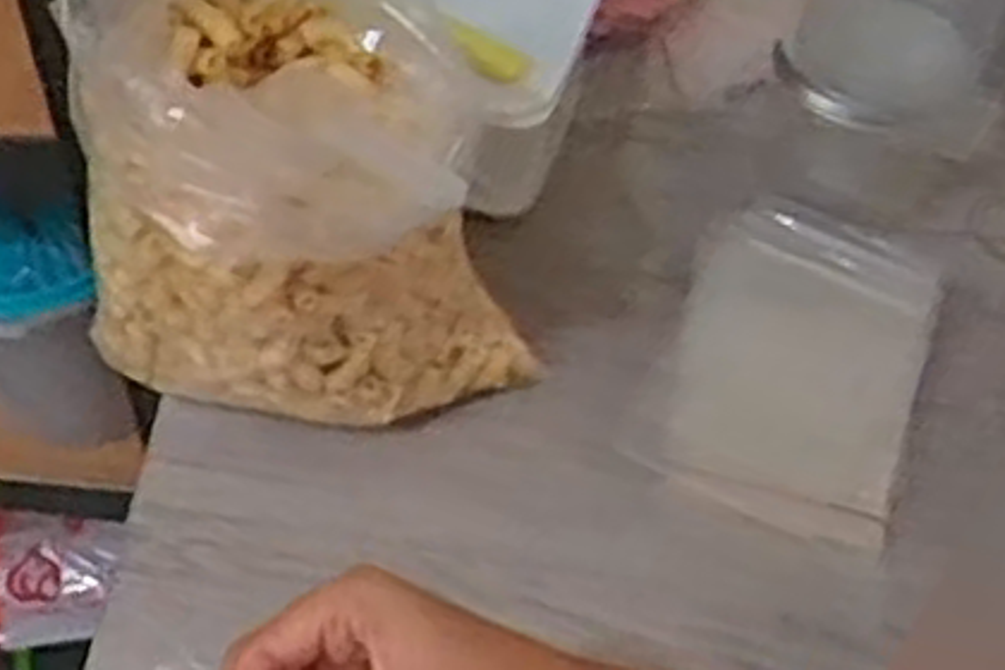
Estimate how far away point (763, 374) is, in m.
0.744
